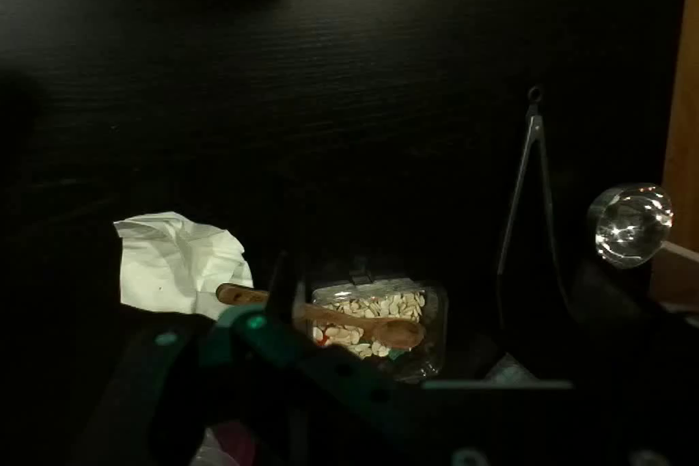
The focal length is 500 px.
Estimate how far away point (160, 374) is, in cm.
9.7
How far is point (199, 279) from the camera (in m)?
0.56
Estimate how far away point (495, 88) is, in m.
0.62
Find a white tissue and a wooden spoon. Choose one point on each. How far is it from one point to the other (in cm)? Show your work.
White tissue: at (182, 253), depth ≈ 55.2 cm
Wooden spoon: at (400, 333), depth ≈ 65.0 cm
Gap in the image plane ≈ 27.5 cm
Depth gap = 65.0 − 55.2 = 9.8 cm
Distance = √(gap in the image plane² + depth gap²) = √(27.5² + 9.8²) = 29.2 cm
